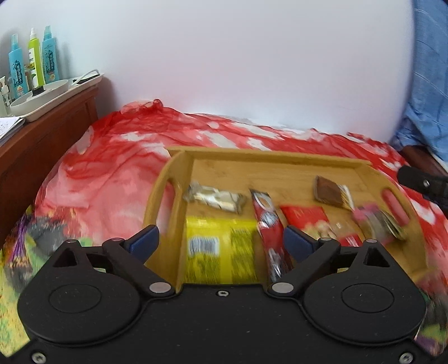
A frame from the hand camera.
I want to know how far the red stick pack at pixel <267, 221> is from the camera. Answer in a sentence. From where the picture was taken, the red stick pack at pixel <267, 221> is about 21.9 centimeters away.
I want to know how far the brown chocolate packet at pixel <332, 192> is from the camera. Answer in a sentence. From where the picture was taken, the brown chocolate packet at pixel <332, 192> is about 26.5 centimeters away.
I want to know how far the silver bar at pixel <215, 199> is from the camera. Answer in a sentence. From where the picture was taken, the silver bar at pixel <215, 199> is about 24.5 centimeters away.
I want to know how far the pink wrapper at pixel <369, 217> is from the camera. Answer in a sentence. From where the picture was taken, the pink wrapper at pixel <369, 217> is about 21.8 centimeters away.
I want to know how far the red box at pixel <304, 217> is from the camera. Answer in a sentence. From where the picture was taken, the red box at pixel <304, 217> is about 20.2 centimeters away.
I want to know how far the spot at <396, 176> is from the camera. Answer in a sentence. From where the picture was taken, the spot at <396, 176> is about 37.3 centimeters away.
